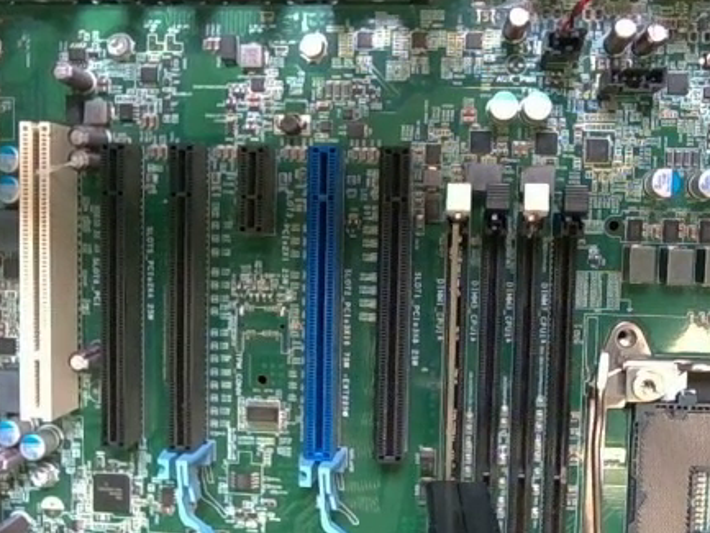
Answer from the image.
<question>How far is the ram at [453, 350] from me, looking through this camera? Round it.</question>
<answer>7 in.</answer>
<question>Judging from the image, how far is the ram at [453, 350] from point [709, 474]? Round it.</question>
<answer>3 in.</answer>
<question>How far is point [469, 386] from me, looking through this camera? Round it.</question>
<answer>7 in.</answer>
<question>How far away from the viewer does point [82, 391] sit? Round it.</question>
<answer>8 in.</answer>
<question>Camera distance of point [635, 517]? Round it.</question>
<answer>7 in.</answer>
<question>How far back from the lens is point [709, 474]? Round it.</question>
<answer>7 in.</answer>
